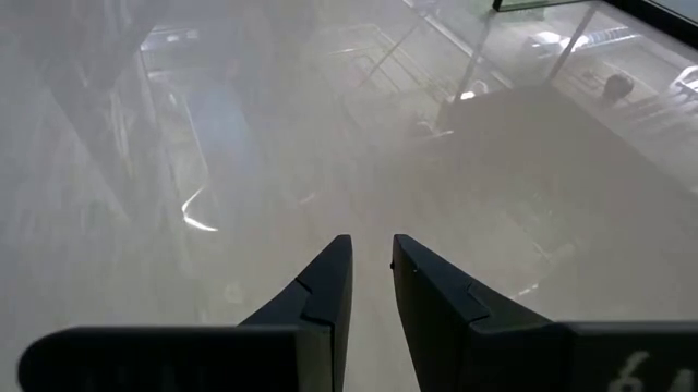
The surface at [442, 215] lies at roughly 8.8 in from the camera.
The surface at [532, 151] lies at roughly 10.6 in from the camera.
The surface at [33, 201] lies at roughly 7.7 in from the camera.
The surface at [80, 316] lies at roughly 6.4 in from the camera.
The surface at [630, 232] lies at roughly 9.0 in from the camera.
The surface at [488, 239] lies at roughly 8.5 in from the camera.
